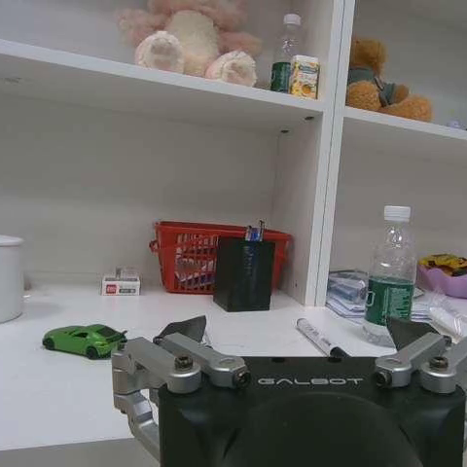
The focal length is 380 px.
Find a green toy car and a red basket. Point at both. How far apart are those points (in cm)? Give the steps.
Green toy car: pixel (93, 341), depth ≈ 36.4 cm
Red basket: pixel (184, 245), depth ≈ 63.8 cm
Gap in the image plane ≈ 8.8 cm
Depth gap = 63.8 - 36.4 = 27.4 cm
Straight-line distance = √(gap in the image plane² + depth gap²) = √(8.8² + 27.4²) = 28.8 cm
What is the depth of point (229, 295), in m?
0.57
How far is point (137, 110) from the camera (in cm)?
72.6
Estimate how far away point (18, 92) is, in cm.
67.0
